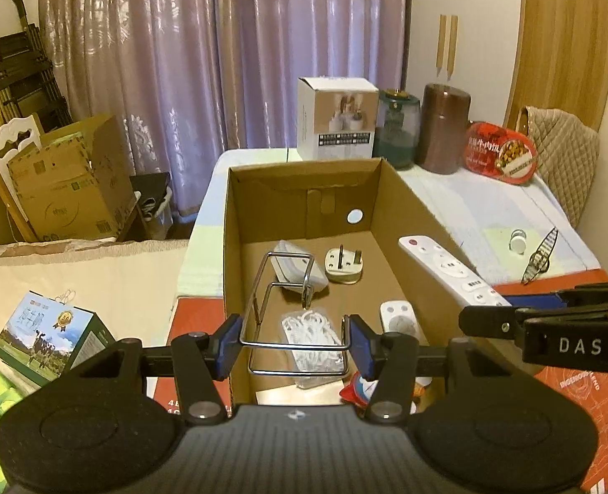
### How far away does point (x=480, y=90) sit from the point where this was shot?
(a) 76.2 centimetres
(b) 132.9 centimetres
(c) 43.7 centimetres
(a)

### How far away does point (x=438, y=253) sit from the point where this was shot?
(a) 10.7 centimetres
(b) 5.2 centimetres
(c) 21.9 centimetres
(c)

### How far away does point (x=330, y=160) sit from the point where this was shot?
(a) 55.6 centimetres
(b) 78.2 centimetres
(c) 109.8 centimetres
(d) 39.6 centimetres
(d)

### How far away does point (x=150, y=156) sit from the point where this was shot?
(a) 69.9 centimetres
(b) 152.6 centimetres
(b)

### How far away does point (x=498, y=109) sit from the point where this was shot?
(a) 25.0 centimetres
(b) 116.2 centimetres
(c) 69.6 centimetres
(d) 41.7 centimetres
(c)

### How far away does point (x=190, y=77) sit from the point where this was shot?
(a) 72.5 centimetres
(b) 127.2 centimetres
(b)

